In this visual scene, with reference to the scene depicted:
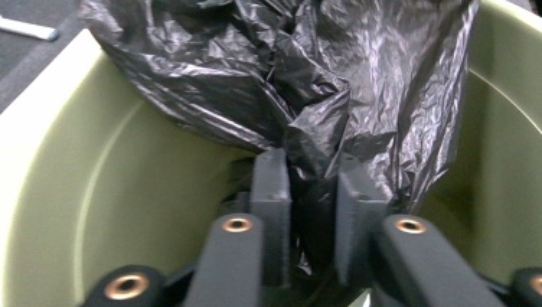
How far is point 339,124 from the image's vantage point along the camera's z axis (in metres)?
0.103

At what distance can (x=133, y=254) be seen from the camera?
0.445 ft

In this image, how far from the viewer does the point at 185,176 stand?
0.569 feet

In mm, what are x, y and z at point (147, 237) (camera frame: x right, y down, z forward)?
(-57, 39, 146)

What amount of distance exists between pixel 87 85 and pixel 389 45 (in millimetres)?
123

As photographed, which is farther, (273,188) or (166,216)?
(166,216)

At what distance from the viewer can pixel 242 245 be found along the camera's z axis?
0.209 ft

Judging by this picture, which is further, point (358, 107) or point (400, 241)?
point (358, 107)

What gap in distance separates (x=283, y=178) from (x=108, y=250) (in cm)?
8.6

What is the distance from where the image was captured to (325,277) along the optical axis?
101 millimetres

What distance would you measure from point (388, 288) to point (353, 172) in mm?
34

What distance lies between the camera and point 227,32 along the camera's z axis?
12.2 centimetres

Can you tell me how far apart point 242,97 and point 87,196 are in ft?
0.248

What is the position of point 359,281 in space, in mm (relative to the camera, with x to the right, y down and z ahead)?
(23, 33, 79)

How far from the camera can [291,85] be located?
10.9cm

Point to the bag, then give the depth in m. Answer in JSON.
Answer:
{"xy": [317, 61], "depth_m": 0.112}

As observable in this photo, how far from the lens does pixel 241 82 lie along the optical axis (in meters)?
0.110

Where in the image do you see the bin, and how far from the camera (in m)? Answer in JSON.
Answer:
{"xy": [80, 198], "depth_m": 0.124}

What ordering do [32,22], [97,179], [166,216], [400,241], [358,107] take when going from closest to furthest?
[400,241] → [358,107] → [97,179] → [166,216] → [32,22]
